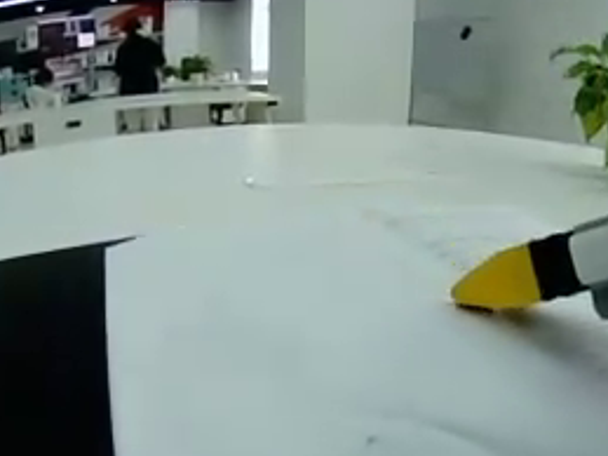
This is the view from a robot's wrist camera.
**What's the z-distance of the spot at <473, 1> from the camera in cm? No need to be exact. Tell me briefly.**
320 centimeters, roughly.

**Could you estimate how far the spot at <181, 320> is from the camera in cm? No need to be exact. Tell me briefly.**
Around 23 centimeters.

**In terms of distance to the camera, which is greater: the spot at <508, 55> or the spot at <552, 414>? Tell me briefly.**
The spot at <508, 55>, I'd say.

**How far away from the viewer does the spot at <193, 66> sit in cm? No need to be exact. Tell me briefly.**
It's roughly 528 centimeters from the lens.

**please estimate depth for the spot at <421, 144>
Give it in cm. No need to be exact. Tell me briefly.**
About 90 centimeters from the camera.

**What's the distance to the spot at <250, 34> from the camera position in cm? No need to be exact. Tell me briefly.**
The depth is 632 centimeters.

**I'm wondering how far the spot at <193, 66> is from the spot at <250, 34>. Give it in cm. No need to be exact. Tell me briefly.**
About 141 centimeters.

